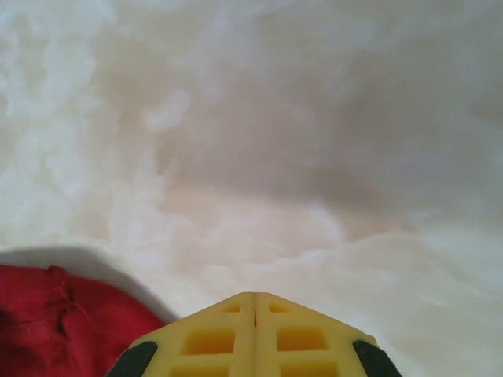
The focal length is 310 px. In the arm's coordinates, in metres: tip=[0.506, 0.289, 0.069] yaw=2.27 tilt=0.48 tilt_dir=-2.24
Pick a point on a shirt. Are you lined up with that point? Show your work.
Shirt: at (55, 322)
Going straight down, the gripper lands at: (264, 267)
Offset right in the image: about -0.096 m
Offset up in the image: about -0.024 m
Image right, in the arm's axes = (cos(yaw), sin(yaw)) = (cos(2.27), sin(2.27)) = (-0.644, 0.765)
Image up, in the arm's axes = (-sin(yaw), cos(yaw)) = (-0.765, -0.644)
Move = offset right * image right + offset up * image up = -0.096 * (-0.644, 0.765) + (-0.024) * (-0.765, -0.644) = (0.080, -0.058) m
Goal = tip + move = (0.506, 0.289) + (0.080, -0.058) = (0.586, 0.231) m
Distance to move = sqrt(0.080^2 + (-0.058)^2) = 0.099 m
Lined up (within 0.02 m)? 0.099 >= 0.02, so no
